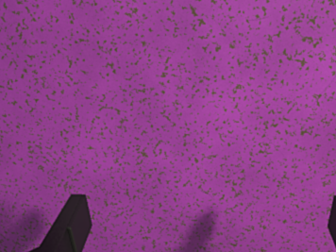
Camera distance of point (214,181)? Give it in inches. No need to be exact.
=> 11 inches
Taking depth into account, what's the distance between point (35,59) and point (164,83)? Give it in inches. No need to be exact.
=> 3 inches
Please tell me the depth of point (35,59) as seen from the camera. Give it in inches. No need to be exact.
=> 10 inches
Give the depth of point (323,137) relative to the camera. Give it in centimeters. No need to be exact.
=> 25 centimeters
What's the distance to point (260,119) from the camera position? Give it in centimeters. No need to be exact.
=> 25 centimeters
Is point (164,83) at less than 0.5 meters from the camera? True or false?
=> True
